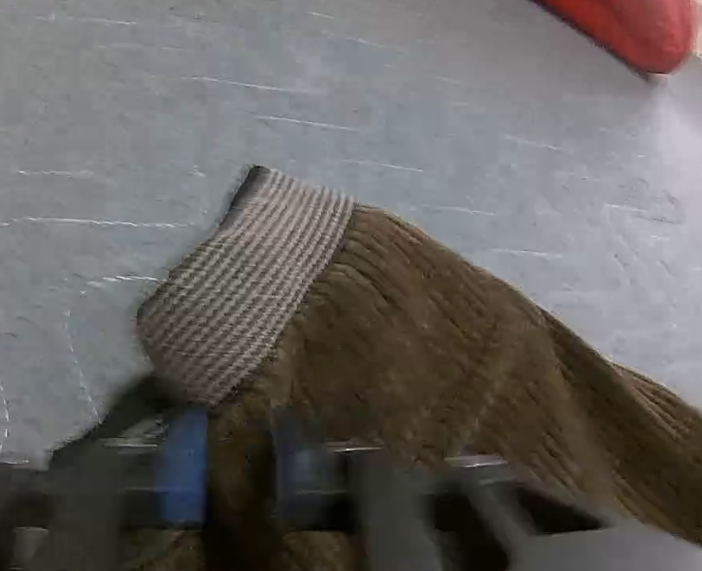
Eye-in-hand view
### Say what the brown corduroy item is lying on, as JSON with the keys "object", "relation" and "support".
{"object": "brown corduroy item", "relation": "on", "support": "grey surface"}

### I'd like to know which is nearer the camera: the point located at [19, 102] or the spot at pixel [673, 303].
point located at [19, 102]

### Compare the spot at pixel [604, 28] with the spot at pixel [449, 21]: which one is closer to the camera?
spot at pixel [449, 21]

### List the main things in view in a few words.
Brown garment, red object, grey surface, gripper

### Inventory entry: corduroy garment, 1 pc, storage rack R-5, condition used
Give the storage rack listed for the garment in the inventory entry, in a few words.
R-5

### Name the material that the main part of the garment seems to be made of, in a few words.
Ribbed fabric, like corduroy

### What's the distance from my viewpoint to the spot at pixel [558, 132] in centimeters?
52.7

